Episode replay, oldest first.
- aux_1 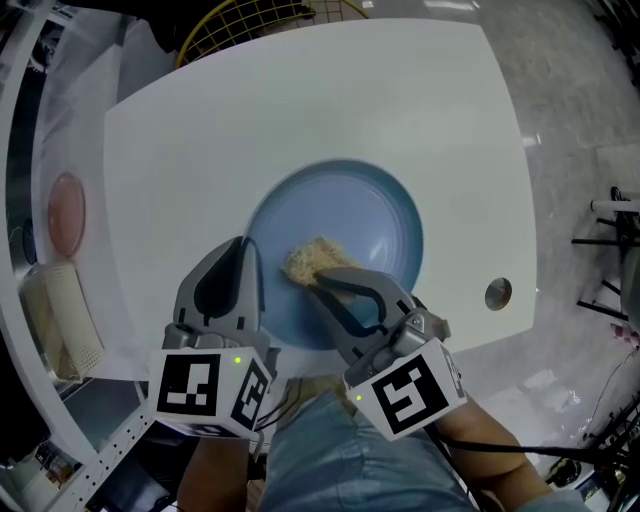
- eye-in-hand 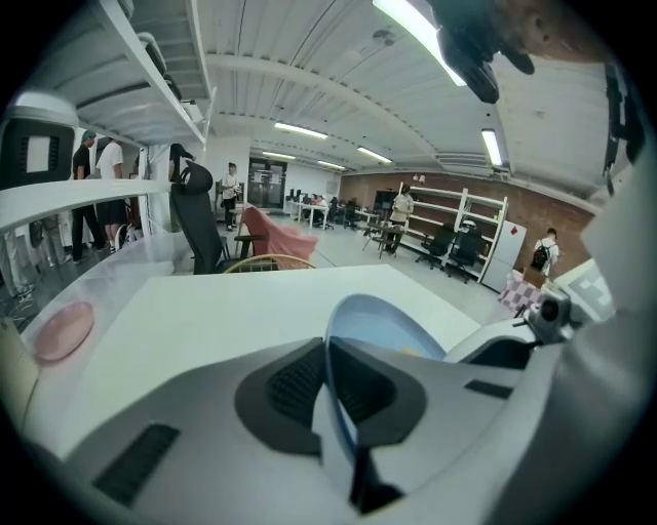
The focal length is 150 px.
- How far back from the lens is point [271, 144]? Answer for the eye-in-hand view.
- Somewhere near 4.33 m.
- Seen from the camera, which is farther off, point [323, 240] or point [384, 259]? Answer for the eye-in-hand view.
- I think point [323, 240].
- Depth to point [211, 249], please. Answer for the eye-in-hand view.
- Close to 0.82 m.
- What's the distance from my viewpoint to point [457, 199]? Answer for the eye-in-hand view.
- 3.30 m, roughly.
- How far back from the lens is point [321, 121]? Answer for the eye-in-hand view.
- The camera is 2.80 m from point [321, 121].
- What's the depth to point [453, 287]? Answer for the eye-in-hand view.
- 2.46 m or so.
